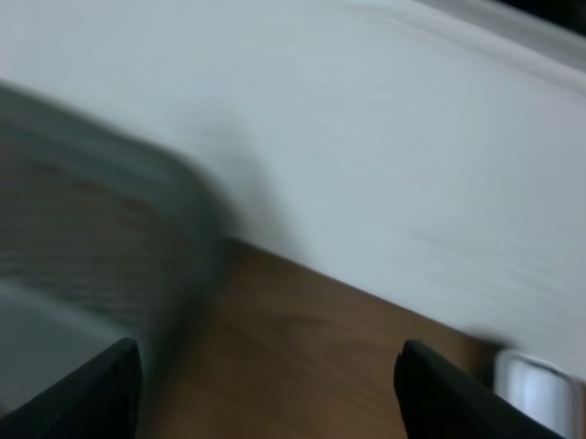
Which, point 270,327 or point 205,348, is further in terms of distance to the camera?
point 270,327

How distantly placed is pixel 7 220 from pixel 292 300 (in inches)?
13.73

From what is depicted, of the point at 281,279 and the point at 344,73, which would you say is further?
the point at 281,279

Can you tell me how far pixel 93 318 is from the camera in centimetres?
41.5

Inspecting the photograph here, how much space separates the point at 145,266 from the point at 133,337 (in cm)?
13.9

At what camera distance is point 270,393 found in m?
0.464

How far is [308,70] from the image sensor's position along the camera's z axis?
1.246 ft

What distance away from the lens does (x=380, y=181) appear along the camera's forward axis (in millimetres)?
445

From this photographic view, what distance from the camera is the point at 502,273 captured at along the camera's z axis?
1.612 feet

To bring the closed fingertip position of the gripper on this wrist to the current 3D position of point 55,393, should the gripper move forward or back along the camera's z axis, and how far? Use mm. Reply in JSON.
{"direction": "back", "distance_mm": 31}

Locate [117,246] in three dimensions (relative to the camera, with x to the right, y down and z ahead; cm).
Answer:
(-14.3, 2.2, 31.4)

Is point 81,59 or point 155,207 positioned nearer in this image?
point 155,207

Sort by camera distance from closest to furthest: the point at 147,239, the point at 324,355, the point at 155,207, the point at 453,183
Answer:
1. the point at 155,207
2. the point at 147,239
3. the point at 453,183
4. the point at 324,355

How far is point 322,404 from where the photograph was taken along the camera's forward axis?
47.4 centimetres

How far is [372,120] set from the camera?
39.8 cm

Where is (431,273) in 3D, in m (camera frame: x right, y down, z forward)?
(0.178, 0.070, 0.524)

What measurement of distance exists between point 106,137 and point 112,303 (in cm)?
20.4

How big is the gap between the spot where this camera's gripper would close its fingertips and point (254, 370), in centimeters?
40.9

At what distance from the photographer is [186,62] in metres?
0.408

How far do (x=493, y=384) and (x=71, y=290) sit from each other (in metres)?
0.498

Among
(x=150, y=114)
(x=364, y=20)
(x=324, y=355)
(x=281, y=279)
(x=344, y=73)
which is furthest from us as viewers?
(x=281, y=279)

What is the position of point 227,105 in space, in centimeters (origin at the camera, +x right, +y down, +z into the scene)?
(-7.2, -12.5, 43.2)

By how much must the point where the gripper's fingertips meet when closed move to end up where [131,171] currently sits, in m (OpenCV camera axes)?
(-0.100, -0.066, 0.161)

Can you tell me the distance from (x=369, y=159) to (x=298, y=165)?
0.267 ft

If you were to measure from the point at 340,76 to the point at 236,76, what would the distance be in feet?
0.351

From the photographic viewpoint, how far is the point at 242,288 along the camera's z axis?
21.14 inches

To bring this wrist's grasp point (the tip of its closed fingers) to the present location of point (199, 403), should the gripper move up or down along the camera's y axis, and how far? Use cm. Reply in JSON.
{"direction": "down", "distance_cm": 17.1}
